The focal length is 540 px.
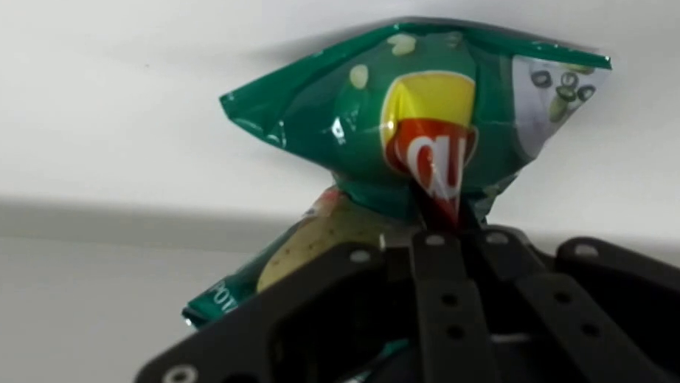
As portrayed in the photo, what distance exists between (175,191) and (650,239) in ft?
0.92

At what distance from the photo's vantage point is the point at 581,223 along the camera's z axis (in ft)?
1.01

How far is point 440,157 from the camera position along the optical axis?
0.15m

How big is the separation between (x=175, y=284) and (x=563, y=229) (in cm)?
27.1

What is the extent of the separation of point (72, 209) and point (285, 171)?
0.17 meters

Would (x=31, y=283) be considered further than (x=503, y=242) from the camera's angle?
Yes

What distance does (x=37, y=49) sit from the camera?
0.21 meters

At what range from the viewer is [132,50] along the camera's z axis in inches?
7.99

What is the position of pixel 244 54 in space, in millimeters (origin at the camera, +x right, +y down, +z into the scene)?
(-36, -52, 200)

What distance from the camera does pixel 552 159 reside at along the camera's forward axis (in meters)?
0.25

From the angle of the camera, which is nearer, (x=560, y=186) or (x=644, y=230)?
(x=560, y=186)

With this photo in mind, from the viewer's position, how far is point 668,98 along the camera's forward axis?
20.6 centimetres

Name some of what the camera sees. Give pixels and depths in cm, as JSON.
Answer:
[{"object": "green packet", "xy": [369, 127], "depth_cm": 15.6}]

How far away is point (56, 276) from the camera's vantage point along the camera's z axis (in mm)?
405

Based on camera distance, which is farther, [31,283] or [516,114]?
[31,283]

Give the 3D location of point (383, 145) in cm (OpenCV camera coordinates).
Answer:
(1.3, -1.4, 15.6)

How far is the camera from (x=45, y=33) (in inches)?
7.76

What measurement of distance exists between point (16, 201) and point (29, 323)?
0.10 m
